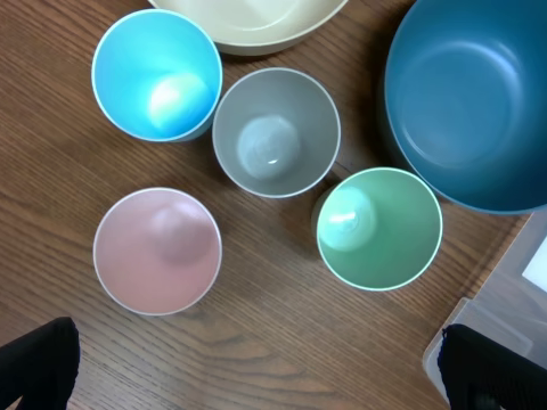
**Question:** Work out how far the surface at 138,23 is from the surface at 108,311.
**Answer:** Roughly 22.1cm

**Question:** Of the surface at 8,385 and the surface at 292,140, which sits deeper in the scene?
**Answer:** The surface at 292,140

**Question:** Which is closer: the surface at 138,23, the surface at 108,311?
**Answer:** The surface at 138,23

